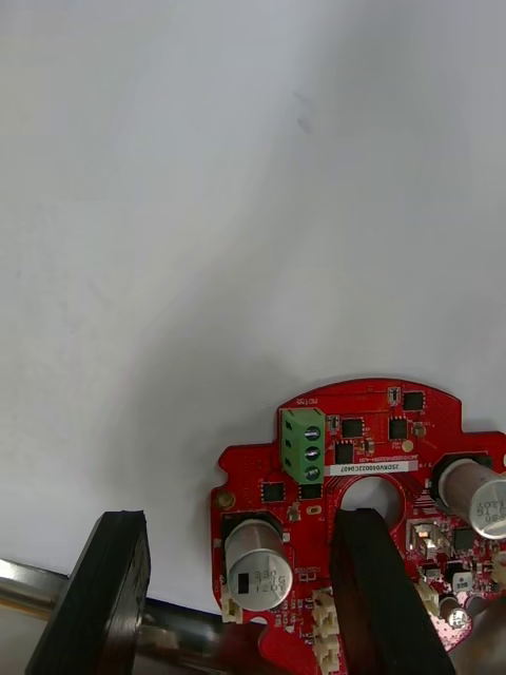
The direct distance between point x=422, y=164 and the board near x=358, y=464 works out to 0.082 m.
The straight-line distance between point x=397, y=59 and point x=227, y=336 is 0.081 m.
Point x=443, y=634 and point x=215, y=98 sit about 0.163 m from each other.
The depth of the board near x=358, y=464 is 0.116 m.
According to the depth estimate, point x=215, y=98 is 0.098 m from the camera.
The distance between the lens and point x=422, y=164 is 0.106 m.
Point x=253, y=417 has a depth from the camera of 0.116 m.
